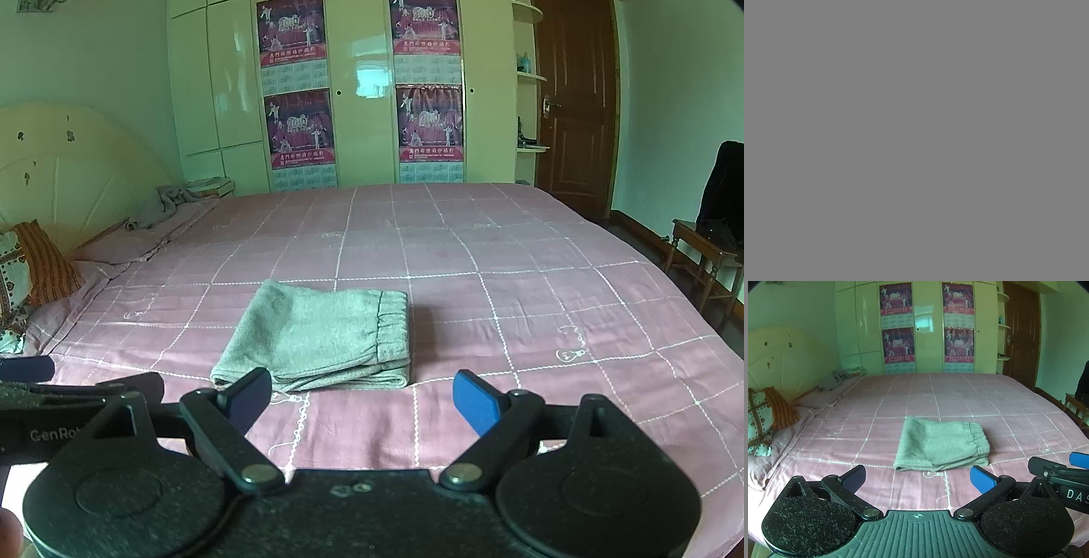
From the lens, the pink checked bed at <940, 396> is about 0.9 meters away.
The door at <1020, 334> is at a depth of 1.9 meters.
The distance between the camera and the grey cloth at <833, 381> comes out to 1.2 meters.
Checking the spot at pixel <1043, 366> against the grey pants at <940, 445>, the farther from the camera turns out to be the spot at pixel <1043, 366>.
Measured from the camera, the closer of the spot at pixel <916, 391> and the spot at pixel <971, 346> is the spot at pixel <916, 391>.
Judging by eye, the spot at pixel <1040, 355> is 2.1 meters from the camera.
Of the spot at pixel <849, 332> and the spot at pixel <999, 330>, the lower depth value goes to the spot at pixel <849, 332>.
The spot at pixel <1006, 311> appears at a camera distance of 1.7 meters.
